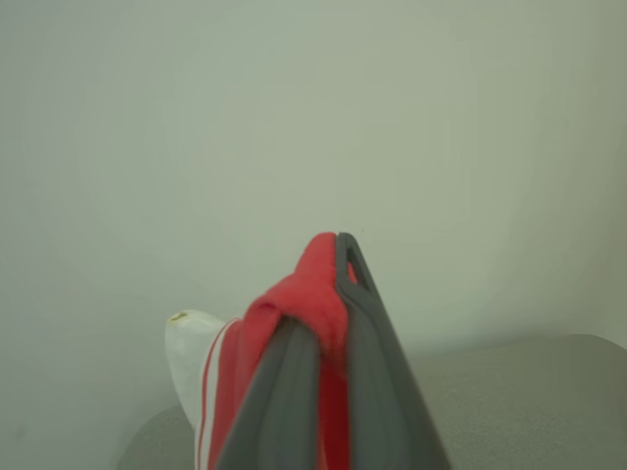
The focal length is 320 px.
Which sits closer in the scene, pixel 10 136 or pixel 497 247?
pixel 10 136

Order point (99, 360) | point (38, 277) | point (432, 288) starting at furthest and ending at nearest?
1. point (432, 288)
2. point (99, 360)
3. point (38, 277)

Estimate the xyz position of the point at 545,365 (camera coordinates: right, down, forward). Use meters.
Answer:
(0.365, 0.206, 0.496)

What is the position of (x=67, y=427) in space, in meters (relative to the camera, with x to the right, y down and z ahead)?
(-0.368, 0.288, 0.474)

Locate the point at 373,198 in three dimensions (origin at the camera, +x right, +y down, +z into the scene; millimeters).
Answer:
(80, -48, 425)

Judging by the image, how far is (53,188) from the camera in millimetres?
354

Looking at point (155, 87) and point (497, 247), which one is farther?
point (497, 247)

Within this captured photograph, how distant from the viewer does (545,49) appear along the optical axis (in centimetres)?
38.4

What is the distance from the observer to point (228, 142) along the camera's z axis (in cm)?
36.5

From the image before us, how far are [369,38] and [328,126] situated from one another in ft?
0.336

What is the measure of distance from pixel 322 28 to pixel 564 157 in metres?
0.381

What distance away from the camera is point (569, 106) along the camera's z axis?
1.376ft

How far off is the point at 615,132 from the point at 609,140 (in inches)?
0.66

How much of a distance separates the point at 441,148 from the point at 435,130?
0.082 feet

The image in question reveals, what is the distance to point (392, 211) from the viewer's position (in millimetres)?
438

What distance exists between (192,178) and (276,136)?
10.9 cm

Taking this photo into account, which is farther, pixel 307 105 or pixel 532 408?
pixel 532 408

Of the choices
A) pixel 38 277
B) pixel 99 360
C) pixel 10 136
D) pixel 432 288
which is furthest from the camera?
pixel 432 288

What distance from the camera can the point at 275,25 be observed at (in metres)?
0.327

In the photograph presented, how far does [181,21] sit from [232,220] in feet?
0.702

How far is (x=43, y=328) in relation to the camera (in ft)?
1.357

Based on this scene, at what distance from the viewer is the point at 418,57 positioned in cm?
36.1

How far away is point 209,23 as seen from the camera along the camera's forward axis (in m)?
0.317
